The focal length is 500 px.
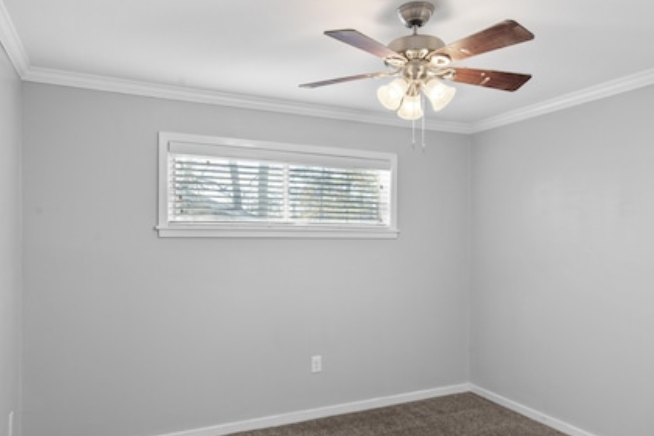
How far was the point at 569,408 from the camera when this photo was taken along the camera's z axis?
3.54 m

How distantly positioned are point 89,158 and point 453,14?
7.52ft

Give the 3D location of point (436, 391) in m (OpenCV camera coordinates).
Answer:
(0.95, 1.52, 4.26)

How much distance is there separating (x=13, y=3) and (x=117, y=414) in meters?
2.40

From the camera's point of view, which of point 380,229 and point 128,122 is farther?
point 380,229

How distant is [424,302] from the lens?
168 inches

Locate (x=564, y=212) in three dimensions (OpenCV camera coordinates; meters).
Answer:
(1.72, -0.03, 3.66)

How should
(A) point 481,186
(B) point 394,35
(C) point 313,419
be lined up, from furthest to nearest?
(A) point 481,186 > (C) point 313,419 > (B) point 394,35

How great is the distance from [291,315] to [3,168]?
2069 millimetres

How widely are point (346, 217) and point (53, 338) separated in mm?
2221

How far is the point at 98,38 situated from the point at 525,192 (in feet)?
10.3

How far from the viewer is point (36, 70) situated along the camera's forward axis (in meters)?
2.99

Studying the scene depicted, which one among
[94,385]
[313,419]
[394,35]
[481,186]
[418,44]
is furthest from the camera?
[481,186]

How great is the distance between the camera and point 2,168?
2.47m

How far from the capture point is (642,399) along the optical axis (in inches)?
122

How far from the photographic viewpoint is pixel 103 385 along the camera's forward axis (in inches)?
122

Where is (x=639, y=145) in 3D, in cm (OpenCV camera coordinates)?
(195, -45, 319)

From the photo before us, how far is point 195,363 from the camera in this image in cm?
337

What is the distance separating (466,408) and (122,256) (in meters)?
2.89

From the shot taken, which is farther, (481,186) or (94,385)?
(481,186)

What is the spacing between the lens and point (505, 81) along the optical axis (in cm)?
220

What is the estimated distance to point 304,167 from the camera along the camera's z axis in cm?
383

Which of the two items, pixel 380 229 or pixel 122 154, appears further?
pixel 380 229
